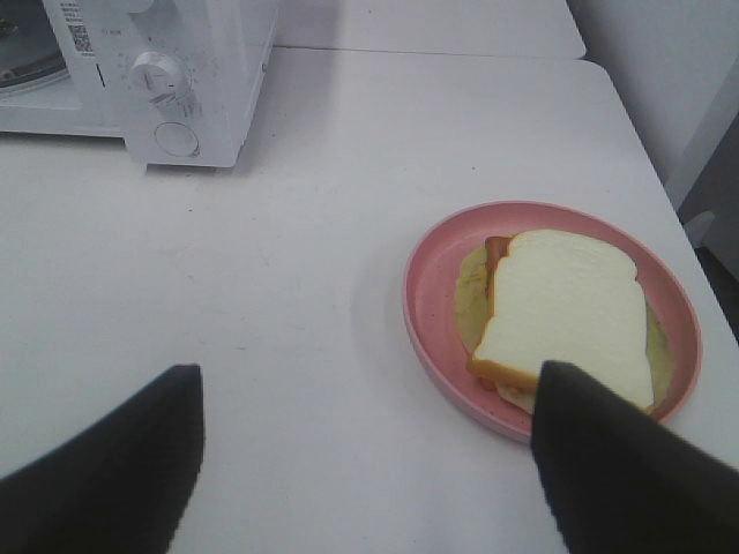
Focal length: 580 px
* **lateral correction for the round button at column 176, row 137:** left by 15.7 centimetres
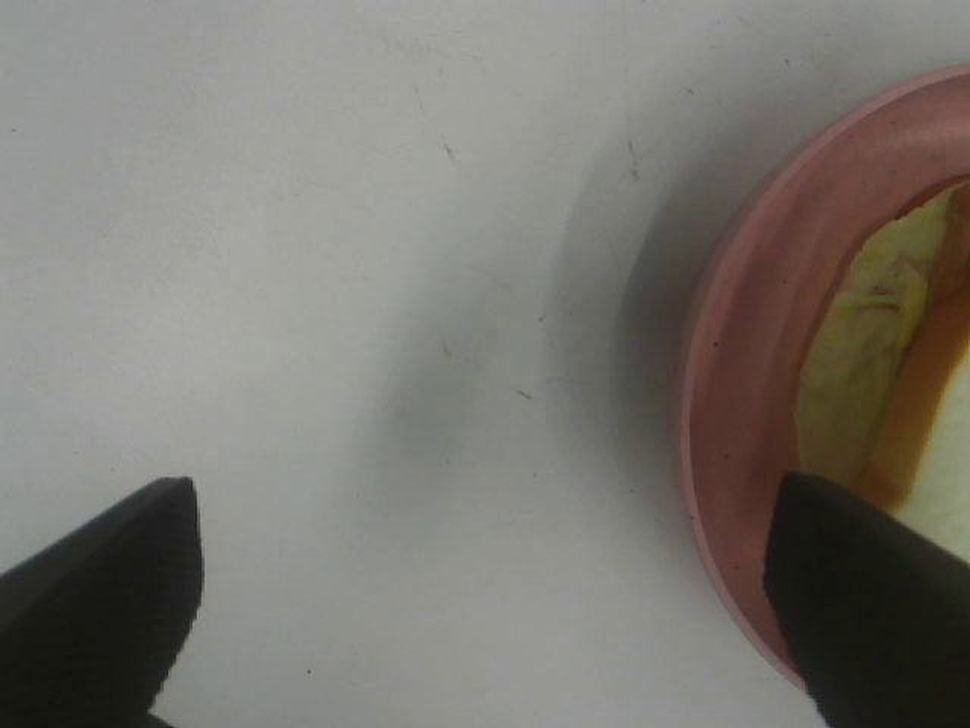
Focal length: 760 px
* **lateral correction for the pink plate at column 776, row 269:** right by 9.8 centimetres
